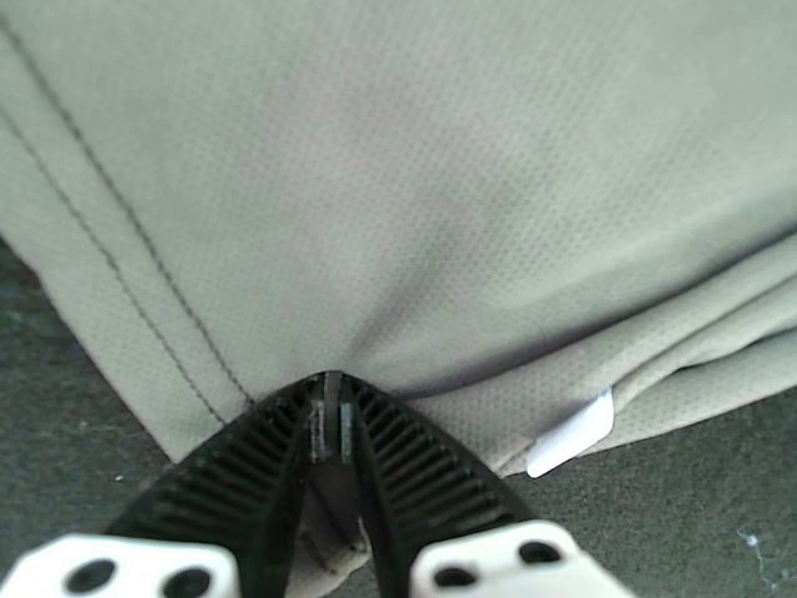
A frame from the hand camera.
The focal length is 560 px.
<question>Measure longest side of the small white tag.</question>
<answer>3.1 centimetres.</answer>
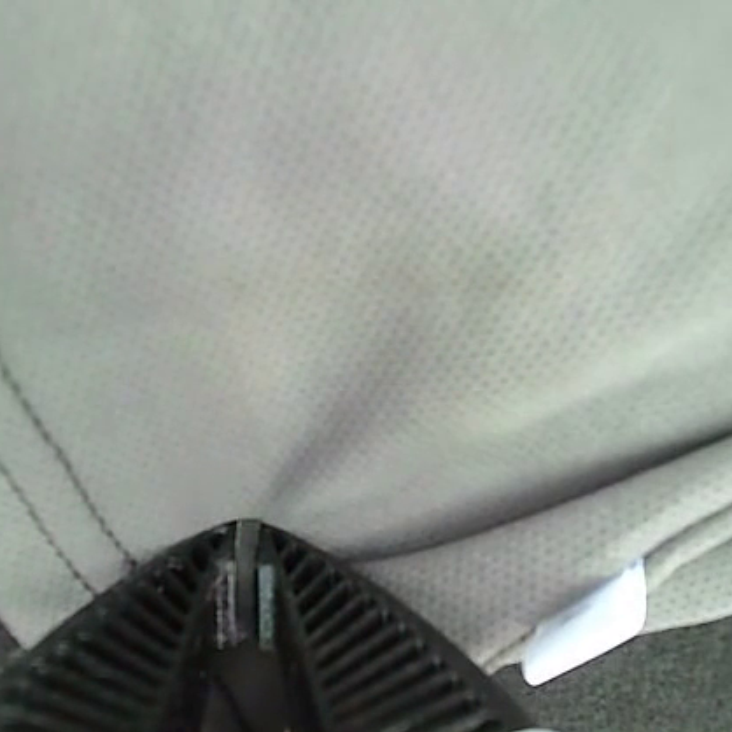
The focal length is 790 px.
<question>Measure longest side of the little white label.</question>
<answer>3.1 centimetres.</answer>
